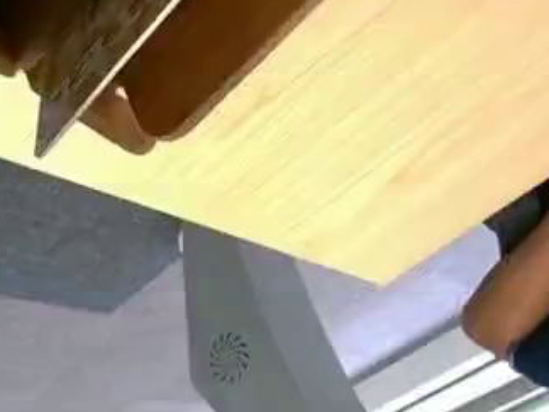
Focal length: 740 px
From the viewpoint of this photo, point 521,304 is 811mm away.
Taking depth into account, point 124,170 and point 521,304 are 547mm apart.
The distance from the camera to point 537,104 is 509mm.
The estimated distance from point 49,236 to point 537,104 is 1376mm.
